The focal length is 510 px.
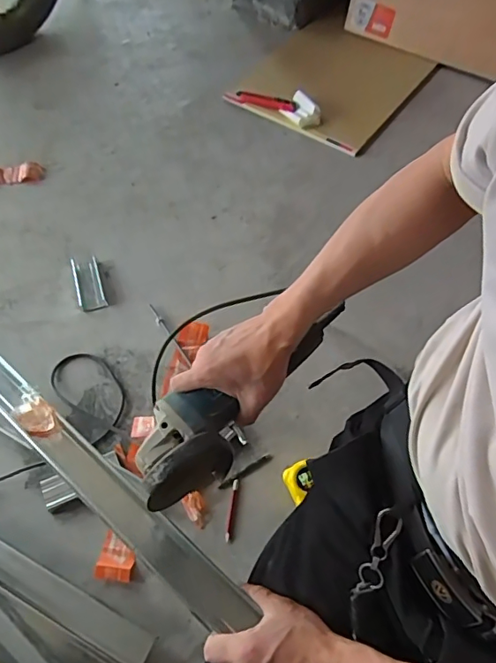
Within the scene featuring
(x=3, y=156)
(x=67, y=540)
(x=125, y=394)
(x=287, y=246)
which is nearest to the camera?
(x=67, y=540)

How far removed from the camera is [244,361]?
0.521 m

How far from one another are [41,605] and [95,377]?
370mm

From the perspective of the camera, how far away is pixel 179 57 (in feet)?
4.720

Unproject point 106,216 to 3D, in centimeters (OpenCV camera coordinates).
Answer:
(-29.7, -23.8, 109.7)

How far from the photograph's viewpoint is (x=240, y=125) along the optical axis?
4.173 feet

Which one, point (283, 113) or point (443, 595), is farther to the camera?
point (283, 113)

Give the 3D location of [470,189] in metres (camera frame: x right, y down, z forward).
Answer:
(0.176, -0.110, 0.411)

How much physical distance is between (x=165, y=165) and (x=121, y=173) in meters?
0.100

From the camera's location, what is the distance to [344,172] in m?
1.191

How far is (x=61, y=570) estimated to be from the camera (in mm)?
682

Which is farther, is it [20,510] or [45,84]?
[45,84]

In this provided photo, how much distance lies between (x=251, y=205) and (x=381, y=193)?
632 millimetres

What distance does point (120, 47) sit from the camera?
1.463 metres

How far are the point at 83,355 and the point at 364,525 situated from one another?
62.4 cm

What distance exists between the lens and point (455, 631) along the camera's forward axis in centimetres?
39.5

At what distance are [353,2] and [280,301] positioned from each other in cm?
127.7

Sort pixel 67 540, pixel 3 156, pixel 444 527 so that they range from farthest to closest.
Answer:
pixel 3 156 > pixel 67 540 > pixel 444 527

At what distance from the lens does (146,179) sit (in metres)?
1.173

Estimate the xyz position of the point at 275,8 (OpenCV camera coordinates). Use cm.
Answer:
(7.8, -88.6, 150.0)

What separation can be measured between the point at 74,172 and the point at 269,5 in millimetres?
778

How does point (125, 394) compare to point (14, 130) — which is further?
point (14, 130)

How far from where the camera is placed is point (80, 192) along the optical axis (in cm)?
113.8
